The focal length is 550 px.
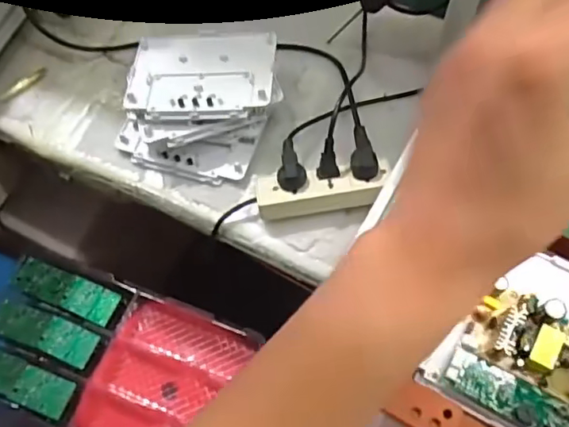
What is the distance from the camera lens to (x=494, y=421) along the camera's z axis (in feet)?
1.317

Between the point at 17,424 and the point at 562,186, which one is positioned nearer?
the point at 562,186

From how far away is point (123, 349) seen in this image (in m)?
0.947

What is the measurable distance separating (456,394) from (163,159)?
480mm

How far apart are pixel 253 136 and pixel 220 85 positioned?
0.076m

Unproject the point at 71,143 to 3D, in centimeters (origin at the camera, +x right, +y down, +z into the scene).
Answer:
(-29.5, -9.7, 76.4)

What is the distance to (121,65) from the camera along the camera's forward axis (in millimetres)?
804

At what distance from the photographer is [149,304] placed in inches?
38.13

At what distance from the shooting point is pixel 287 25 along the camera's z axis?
0.777m

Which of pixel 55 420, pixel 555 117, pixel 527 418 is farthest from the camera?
pixel 55 420

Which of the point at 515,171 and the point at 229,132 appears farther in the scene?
the point at 229,132

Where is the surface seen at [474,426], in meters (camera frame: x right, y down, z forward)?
(0.136, 0.153, 0.401)

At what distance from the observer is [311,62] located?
0.778 m

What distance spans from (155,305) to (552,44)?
0.869 meters

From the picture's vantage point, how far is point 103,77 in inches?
31.61

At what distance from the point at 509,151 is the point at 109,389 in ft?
2.860

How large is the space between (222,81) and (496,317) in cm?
44.3

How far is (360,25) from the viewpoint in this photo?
2.591 ft

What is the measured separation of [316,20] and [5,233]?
2.335ft

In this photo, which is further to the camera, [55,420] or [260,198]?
[55,420]

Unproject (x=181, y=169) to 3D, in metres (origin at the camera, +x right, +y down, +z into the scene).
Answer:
(-0.136, -0.058, 0.729)

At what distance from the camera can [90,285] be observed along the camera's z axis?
3.188 feet

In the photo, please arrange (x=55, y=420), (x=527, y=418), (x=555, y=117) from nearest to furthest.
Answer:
(x=555, y=117)
(x=527, y=418)
(x=55, y=420)
